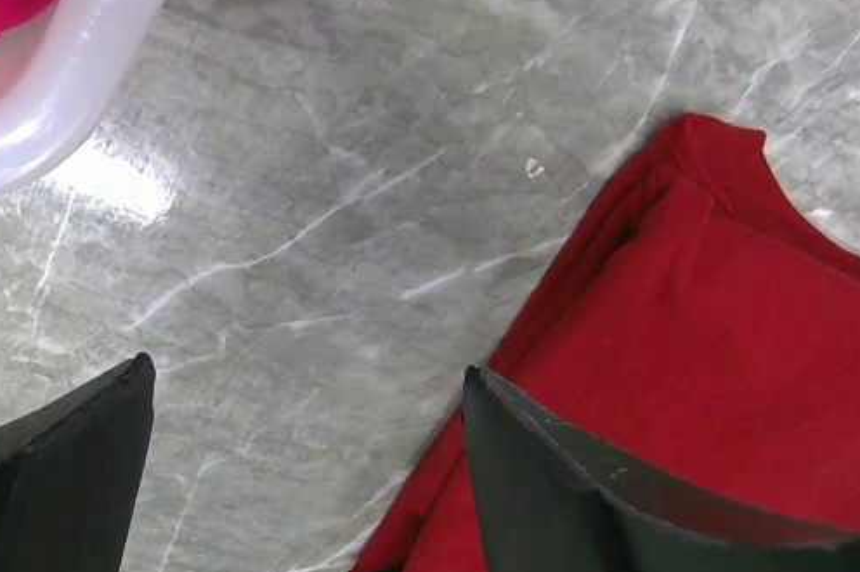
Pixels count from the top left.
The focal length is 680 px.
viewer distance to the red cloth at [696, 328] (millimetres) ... 268
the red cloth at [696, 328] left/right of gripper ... right
